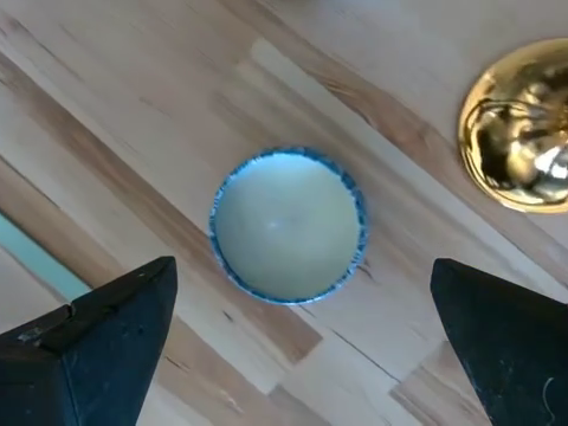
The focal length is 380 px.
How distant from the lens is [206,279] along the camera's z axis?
18.9cm

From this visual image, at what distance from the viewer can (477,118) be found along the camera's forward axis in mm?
152

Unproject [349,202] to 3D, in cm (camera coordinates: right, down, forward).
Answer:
(2.4, -0.4, 14.2)

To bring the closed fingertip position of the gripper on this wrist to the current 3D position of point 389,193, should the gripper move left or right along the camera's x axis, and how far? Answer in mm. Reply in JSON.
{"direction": "right", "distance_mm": 39}

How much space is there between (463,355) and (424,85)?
110 millimetres

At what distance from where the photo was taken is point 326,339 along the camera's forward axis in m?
0.181

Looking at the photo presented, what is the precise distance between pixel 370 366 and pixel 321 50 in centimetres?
14.4

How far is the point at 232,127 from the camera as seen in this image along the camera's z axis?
17.7cm

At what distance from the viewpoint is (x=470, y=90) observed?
15.7cm

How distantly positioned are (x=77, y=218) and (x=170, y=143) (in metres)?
0.067

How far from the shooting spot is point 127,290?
0.080m

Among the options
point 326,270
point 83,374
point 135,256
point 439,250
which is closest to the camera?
point 83,374

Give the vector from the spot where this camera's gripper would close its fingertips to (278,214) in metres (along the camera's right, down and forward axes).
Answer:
(-0.009, -0.019, 0.037)

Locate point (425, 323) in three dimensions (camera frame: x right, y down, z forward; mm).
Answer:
(63, 49, 172)

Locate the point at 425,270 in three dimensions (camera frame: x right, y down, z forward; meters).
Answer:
(0.062, 0.025, 0.169)

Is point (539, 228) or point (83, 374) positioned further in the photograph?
point (539, 228)

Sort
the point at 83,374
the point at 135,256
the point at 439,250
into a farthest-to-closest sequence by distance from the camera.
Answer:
the point at 135,256
the point at 439,250
the point at 83,374

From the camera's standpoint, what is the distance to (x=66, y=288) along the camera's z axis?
20.5 centimetres

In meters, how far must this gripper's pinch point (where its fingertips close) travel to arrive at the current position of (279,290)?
0.041

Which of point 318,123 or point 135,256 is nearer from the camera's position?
point 318,123

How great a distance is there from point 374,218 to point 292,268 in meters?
0.047

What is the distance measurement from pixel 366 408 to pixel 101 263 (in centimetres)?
15.2

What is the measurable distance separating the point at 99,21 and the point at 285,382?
0.198 m

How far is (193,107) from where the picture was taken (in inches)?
7.04

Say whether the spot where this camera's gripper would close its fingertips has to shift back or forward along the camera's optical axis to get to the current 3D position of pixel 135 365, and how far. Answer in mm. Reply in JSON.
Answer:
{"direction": "back", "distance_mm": 29}

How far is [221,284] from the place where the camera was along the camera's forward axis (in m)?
0.188

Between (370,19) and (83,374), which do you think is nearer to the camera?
(83,374)
